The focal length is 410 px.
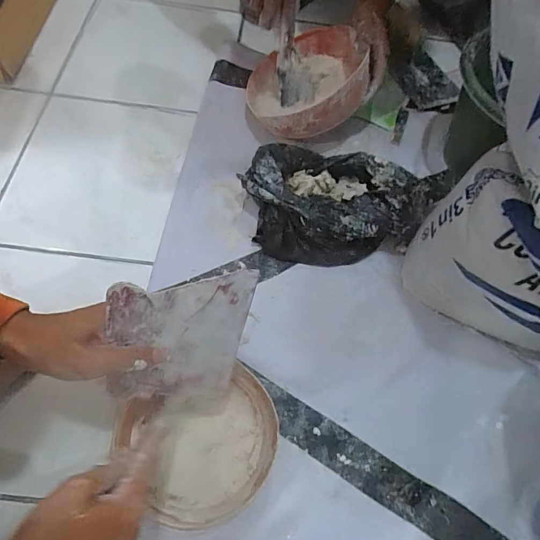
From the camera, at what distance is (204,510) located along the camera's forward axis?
0.436 meters

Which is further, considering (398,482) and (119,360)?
(398,482)

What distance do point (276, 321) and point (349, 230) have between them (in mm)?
162

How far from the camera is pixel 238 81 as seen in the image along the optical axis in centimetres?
74.1

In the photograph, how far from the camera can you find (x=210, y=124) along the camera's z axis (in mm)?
709

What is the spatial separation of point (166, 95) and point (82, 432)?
565 millimetres

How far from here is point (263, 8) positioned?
0.654 m

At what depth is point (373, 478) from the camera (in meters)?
0.464

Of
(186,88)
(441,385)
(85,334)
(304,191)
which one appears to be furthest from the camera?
(186,88)

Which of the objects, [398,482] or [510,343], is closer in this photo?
[398,482]

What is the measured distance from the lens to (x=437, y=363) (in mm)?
523

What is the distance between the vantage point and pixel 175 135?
71.3 centimetres

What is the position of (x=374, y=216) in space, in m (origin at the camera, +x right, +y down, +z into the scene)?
(0.145, -0.075, 0.562)

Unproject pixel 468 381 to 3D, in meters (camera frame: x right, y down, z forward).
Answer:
(0.251, 0.141, 0.512)

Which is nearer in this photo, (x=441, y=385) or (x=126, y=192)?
(x=441, y=385)

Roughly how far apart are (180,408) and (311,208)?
0.310 m

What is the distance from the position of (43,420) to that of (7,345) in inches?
7.95

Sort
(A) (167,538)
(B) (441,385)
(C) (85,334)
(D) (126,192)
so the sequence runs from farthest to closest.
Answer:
(D) (126,192)
(B) (441,385)
(A) (167,538)
(C) (85,334)

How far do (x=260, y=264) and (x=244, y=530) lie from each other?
32.8cm

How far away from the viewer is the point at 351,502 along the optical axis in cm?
44.9

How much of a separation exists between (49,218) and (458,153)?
2.176ft

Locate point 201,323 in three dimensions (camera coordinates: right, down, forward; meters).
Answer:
(-0.061, 0.048, 0.363)

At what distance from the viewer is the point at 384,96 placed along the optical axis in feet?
2.459
